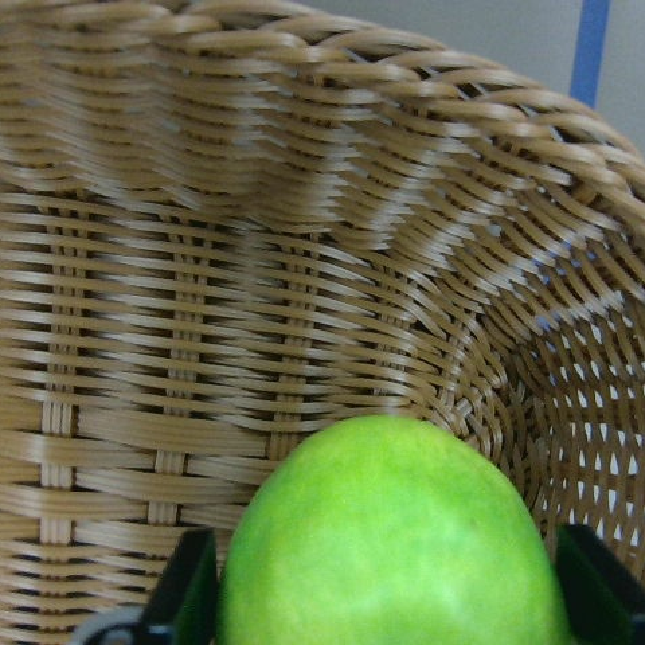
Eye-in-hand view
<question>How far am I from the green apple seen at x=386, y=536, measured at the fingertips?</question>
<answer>The separation between the fingertips and the green apple seen at x=386, y=536 measures 1.1 in.</answer>
